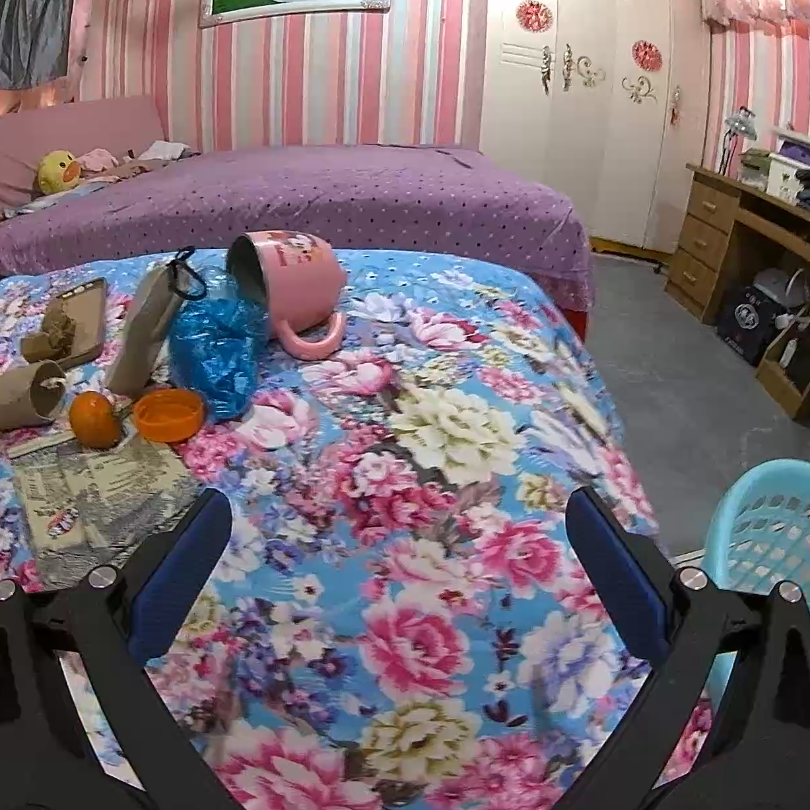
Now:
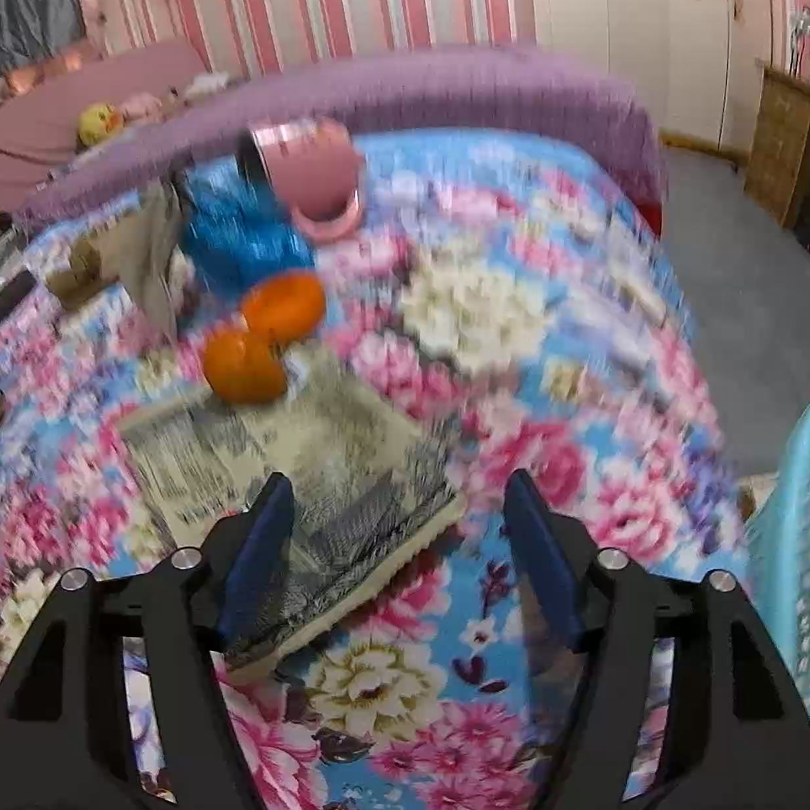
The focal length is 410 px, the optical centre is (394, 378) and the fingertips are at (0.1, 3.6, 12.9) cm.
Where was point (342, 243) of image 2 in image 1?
[328, 362]
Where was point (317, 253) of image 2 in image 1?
[303, 370]
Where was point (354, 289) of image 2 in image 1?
[345, 409]
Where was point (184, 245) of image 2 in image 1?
[170, 340]
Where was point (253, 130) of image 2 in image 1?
[253, 237]
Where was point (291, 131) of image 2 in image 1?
[290, 246]
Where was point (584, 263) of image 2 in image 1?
[541, 394]
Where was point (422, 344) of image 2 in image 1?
[415, 463]
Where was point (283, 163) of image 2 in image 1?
[281, 277]
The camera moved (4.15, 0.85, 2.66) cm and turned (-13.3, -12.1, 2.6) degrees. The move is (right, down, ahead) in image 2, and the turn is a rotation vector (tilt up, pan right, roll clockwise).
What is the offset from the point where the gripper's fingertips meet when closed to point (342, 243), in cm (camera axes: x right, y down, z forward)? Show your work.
Match in image 1: (328, 362)
Lens distortion: small
Corrected for the turn = (328, 362) rotated by (13.3, 12.1, -2.6) degrees = (412, 266)
Shift in x = 412 - 342 = 70 px
Pixels from centre = 412 - 394 = 18 px
Depth = (focal length × move right - pixels from centre × move ahead) / shift = (410 × 4.15 - 18 × 2.66) / 70 = (1701.5 - 47.88) / 70 = 1653.62 / 70 = 23.6 cm
Right of the camera ≈ -3.1 cm
Down from the camera ≈ -8.2 cm
Offset = (right, down, depth) - fingertips = (-3.1, -8.2, 23.6) - (0.1, 3.6, 12.9) = (-3.2, -11.8, 10.7) cm
Between the fingers? no
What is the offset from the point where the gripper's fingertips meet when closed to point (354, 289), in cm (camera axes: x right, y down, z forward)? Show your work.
Match in image 1: (345, 409)
Lens distortion: small
Corrected for the turn = (345, 409) rotated by (13.3, 12.1, -2.6) degrees = (432, 313)
Shift in x = 432 - 354 = 78 px
Pixels from centre = 432 - 394 = 38 px
Depth = (focal length × move right - pixels from centre × move ahead) / shift = (410 × 4.15 - 38 × 2.66) / 78 = (1701.5 - 101.08) / 78 = 1600.42 / 78 = 20.5 cm
Right of the camera = (x - centre x) × depth / focal length = (354 - 394) × 20.5 / 410 = -2.0 cm
Down from the camera = (y - centre y) × depth / focal length = (289 - 378) × 20.5 / 410 = -4.5 cm
Offset = (right, down, depth) - fingertips = (-2.0, -4.5, 20.5) - (0.1, 3.6, 12.9) = (-2.1, -8.1, 7.6) cm
Between the fingers? no
